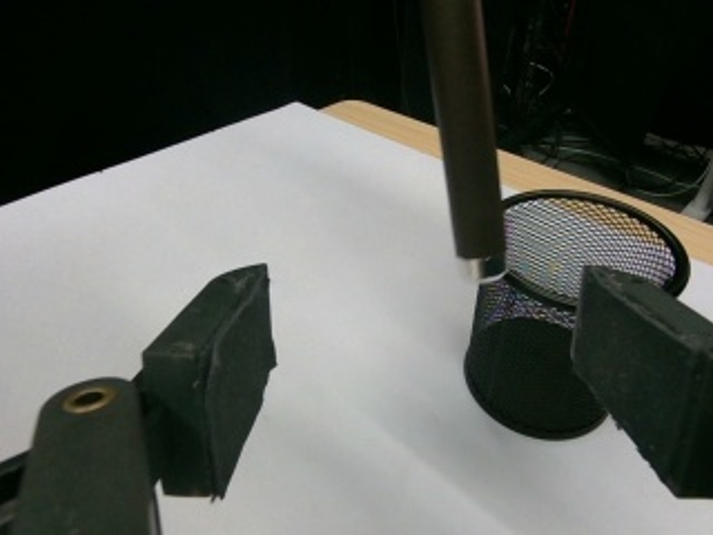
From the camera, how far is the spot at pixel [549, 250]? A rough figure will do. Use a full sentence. From the viewpoint of this photo, the spot at pixel [549, 250] is 26 cm away.
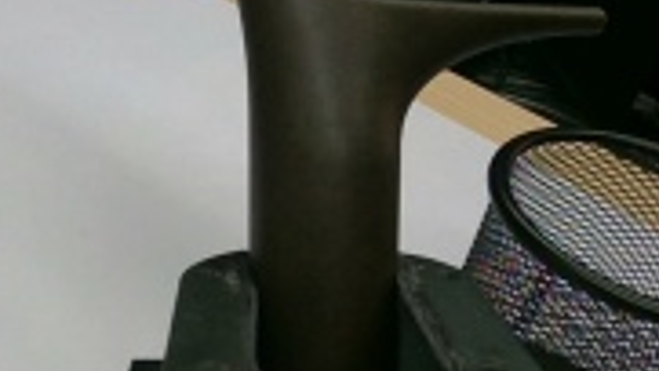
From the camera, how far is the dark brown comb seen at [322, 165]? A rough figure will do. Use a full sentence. From the viewpoint of this photo, the dark brown comb seen at [322, 165] is 8 cm away.
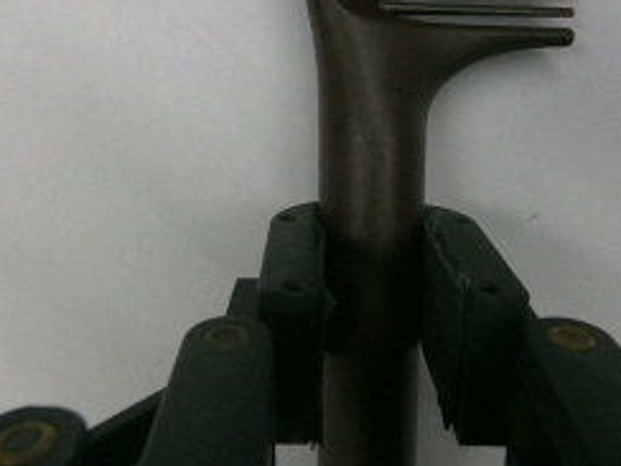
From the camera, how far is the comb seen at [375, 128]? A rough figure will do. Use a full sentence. From the viewpoint of this photo, the comb seen at [375, 128] is 8 cm away.
